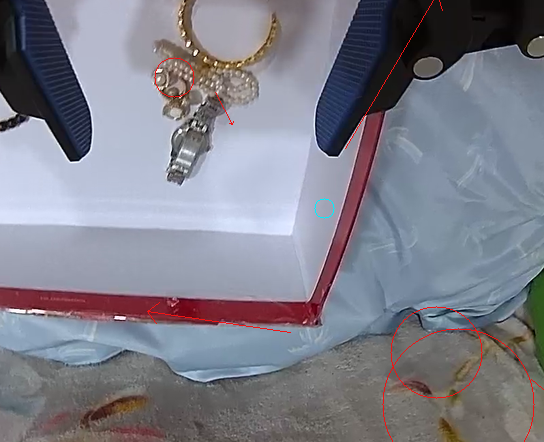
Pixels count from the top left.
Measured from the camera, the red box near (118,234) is 0.295 metres away.
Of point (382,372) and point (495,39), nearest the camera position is point (495,39).
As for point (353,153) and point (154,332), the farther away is point (154,332).
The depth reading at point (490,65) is 0.263 metres.
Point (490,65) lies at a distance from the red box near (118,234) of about 0.303 metres.
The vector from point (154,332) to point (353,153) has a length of 0.198 metres.
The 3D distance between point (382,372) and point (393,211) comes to 0.151 metres.
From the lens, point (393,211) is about 0.323 metres away.
